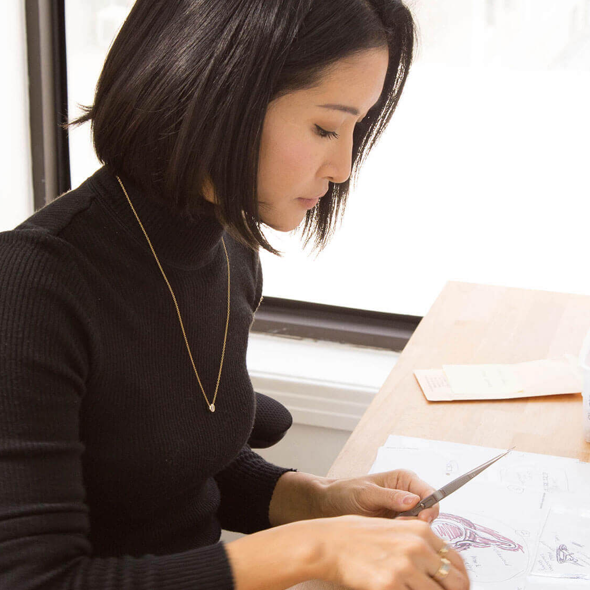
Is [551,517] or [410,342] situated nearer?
[551,517]

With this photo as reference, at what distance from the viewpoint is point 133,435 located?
0.94 meters

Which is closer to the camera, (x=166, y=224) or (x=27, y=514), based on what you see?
(x=27, y=514)

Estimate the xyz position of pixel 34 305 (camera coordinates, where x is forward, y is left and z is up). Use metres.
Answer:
(0.82, 0.24, -0.01)

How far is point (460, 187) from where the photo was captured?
1.91 metres

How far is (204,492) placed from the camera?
1.10 meters

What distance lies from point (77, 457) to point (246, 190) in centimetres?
32

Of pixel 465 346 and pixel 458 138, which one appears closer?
pixel 465 346

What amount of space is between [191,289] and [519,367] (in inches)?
24.4

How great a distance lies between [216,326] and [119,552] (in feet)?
0.94

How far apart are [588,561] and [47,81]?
5.08 ft

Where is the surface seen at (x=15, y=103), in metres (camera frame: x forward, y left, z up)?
(1.95, 0.61, 0.42)

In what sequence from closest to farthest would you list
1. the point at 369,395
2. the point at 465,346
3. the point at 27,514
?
1. the point at 27,514
2. the point at 465,346
3. the point at 369,395

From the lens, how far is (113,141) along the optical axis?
0.96m

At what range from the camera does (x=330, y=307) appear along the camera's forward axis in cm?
207

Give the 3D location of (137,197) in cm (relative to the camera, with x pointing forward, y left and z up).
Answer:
(100, 18, 11)

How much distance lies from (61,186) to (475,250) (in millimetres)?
962

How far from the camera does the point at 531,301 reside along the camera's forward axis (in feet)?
5.64

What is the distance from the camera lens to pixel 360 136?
117 centimetres

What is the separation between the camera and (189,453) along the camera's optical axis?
39.0 inches

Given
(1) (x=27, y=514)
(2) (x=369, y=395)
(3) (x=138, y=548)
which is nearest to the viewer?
(1) (x=27, y=514)

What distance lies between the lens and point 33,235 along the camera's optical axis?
2.84 ft

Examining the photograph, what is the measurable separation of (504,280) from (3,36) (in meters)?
1.19
